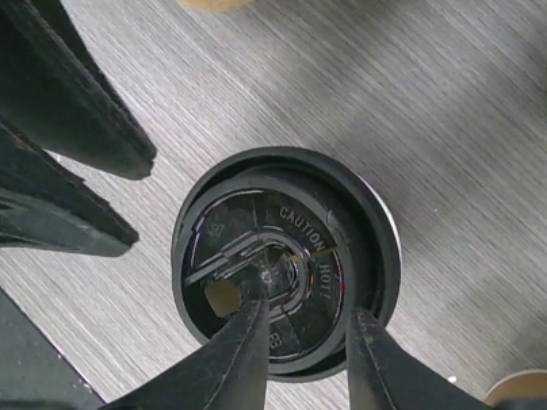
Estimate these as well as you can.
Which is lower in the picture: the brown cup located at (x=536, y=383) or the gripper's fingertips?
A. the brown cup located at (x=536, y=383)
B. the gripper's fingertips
A

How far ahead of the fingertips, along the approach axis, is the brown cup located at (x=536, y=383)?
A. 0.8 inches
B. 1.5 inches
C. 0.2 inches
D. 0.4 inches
B

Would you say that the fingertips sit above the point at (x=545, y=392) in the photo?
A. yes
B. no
A

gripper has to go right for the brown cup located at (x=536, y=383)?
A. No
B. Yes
B

